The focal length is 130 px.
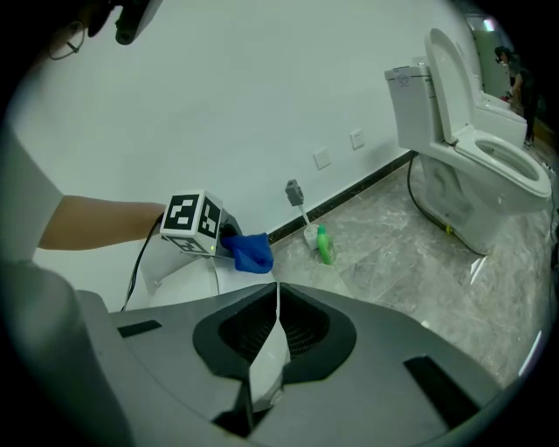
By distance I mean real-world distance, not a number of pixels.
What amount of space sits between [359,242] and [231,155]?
2.518ft

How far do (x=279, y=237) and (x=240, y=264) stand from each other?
64.2 cm

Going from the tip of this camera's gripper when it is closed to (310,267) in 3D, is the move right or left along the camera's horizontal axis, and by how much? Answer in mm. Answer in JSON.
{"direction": "right", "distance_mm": 171}

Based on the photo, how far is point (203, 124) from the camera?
0.461 metres

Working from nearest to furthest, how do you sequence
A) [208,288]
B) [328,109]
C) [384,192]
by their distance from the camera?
[208,288] < [328,109] < [384,192]

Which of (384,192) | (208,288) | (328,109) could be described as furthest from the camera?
(384,192)

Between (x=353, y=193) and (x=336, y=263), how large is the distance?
50.9 cm

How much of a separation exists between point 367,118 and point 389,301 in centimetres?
93.2

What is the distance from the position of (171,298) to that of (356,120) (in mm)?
1112

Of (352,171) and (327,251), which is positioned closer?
(327,251)

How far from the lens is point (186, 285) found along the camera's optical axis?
289 mm

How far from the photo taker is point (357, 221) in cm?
71.1

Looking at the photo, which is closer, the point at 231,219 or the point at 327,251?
the point at 231,219

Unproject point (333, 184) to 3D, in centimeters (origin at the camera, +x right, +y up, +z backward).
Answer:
(33.3, 22.3, -77.0)

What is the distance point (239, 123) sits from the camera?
49.8cm

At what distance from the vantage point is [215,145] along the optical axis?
52.5cm

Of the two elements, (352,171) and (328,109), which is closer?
(328,109)

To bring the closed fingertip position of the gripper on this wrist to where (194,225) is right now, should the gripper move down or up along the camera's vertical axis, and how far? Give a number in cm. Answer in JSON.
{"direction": "up", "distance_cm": 4.6}

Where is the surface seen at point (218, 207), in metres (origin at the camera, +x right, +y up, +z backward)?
(-0.102, 0.022, -0.210)

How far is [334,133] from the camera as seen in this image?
1.959ft

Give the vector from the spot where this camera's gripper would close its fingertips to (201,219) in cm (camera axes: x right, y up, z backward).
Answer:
(-10.0, 5.4, -6.0)

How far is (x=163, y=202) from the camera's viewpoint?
0.593m

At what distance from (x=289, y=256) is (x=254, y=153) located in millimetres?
598

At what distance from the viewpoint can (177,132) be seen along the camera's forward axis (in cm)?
44.4

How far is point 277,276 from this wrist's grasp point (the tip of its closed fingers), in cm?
66.4

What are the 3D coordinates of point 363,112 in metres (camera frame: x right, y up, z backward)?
(0.475, 0.611, -0.543)

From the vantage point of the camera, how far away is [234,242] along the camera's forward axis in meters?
0.290
